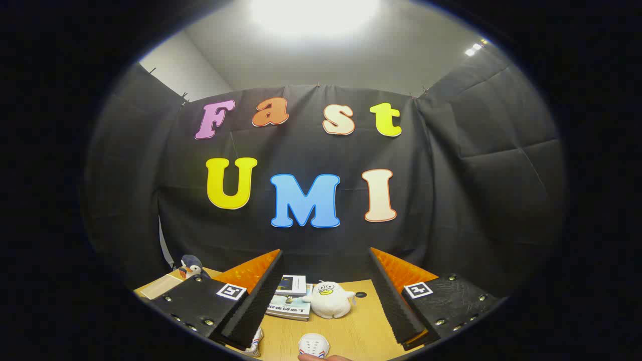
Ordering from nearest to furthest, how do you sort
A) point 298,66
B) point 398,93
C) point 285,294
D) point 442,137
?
point 285,294
point 442,137
point 398,93
point 298,66

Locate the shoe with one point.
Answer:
(313, 345)

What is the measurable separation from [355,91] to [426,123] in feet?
1.683

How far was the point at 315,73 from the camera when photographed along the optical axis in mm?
1579

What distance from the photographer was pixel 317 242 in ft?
2.634

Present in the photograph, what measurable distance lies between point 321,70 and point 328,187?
1776 millimetres

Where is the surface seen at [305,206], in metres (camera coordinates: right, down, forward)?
(-0.106, 0.114, 0.816)

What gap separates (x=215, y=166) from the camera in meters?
0.810

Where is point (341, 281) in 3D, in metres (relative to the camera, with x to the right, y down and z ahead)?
(0.082, 0.595, 0.763)

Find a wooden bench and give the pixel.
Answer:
(361,331)

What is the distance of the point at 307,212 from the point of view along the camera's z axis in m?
0.814

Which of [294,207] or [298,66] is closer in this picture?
[294,207]

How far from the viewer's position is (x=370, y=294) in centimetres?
58.4

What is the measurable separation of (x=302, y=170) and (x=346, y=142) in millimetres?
292

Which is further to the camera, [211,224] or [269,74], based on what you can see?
[269,74]

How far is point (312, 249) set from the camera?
31.50 inches

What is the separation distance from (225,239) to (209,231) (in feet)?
0.405

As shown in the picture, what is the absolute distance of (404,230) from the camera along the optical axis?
2.576 feet

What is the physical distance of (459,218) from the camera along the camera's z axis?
600mm
